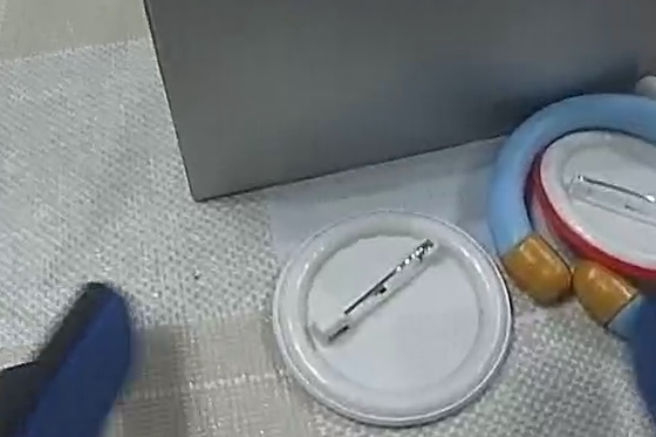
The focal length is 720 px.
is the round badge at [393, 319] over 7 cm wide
No
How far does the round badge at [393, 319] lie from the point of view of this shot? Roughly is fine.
I'd estimate 13 cm.
